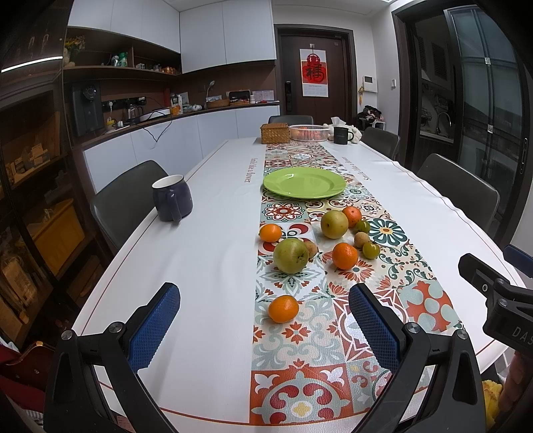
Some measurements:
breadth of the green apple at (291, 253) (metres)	0.049
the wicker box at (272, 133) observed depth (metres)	1.039
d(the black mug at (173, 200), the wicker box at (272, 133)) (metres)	0.830
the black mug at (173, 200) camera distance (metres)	0.388
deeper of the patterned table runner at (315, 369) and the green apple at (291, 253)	green apple
